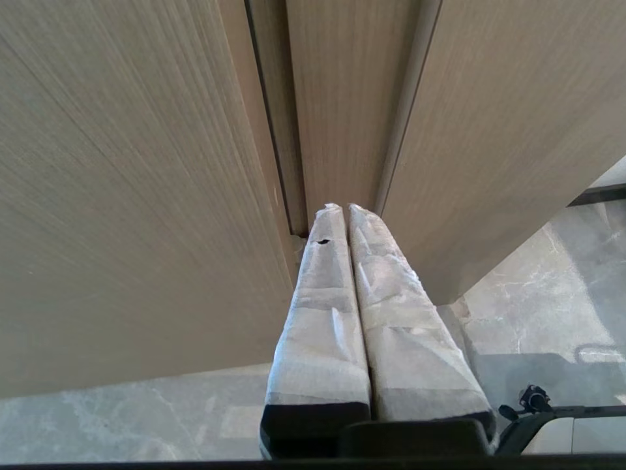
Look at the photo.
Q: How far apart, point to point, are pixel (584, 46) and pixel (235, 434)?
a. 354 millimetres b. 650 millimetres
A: b
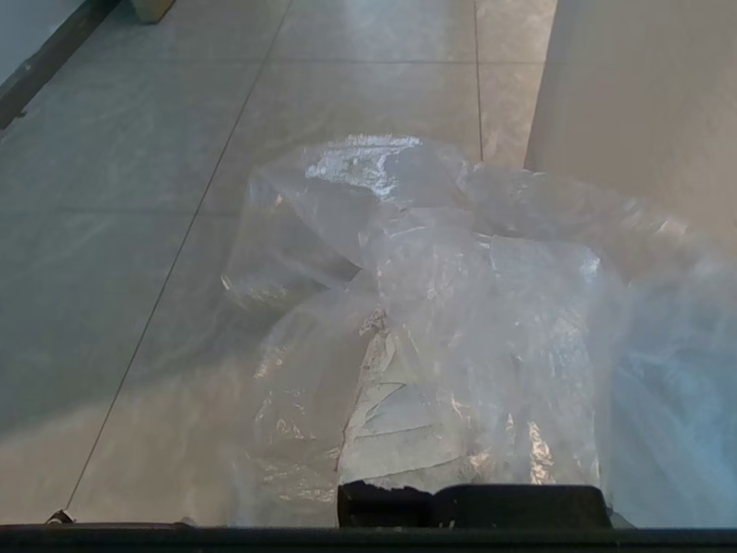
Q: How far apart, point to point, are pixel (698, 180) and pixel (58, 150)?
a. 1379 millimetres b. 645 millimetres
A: a
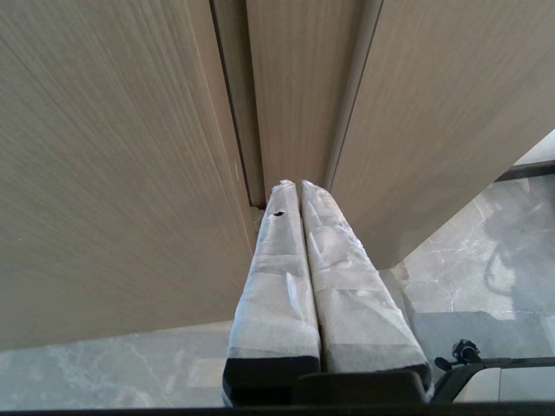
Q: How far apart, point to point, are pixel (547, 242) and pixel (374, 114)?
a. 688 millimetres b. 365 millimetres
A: a
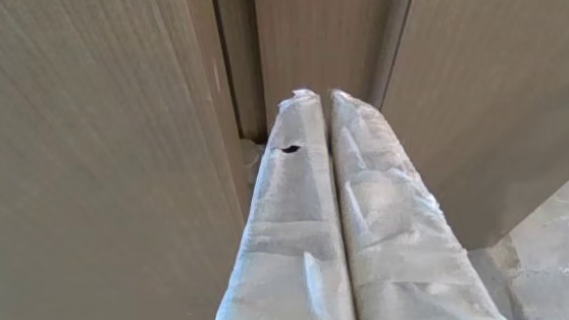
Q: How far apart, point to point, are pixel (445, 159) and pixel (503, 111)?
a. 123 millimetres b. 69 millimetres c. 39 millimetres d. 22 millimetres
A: b
